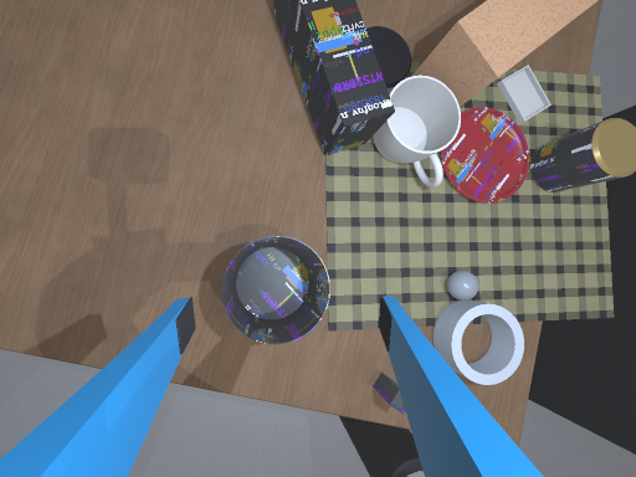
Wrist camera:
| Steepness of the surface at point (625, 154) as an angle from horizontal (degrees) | 0 |
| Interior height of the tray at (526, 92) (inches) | 0.3 |
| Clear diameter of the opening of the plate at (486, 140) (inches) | 5.1 |
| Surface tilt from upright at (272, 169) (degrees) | 90 |
